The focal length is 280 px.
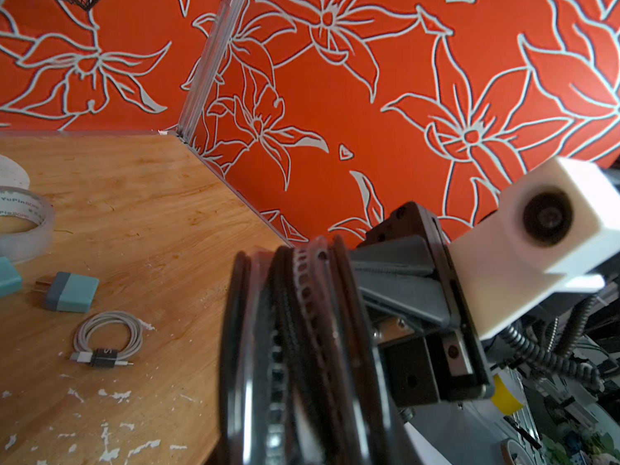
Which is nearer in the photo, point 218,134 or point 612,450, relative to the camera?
point 218,134

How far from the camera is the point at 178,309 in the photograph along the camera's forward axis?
1.505ft

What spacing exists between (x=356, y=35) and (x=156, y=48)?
46.0cm

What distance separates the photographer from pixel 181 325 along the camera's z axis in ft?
1.457

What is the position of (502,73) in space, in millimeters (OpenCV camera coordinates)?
(377, -291, 517)

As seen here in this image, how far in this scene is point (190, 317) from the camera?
18.13 inches

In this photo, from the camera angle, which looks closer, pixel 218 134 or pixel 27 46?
pixel 27 46

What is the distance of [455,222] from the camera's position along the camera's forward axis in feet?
2.064

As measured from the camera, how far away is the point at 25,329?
1.128ft

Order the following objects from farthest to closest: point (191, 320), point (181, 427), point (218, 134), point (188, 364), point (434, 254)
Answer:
point (218, 134) > point (191, 320) > point (188, 364) > point (181, 427) > point (434, 254)

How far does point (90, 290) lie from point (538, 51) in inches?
32.18

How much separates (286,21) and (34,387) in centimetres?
76.6

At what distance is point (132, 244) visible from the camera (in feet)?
1.623

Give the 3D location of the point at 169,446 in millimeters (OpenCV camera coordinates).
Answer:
(-164, 234, 342)

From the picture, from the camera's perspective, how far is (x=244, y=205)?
75.5 cm

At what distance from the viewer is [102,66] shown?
1.922 ft

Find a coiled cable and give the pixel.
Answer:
(109, 337)

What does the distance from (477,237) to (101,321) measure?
0.457 meters
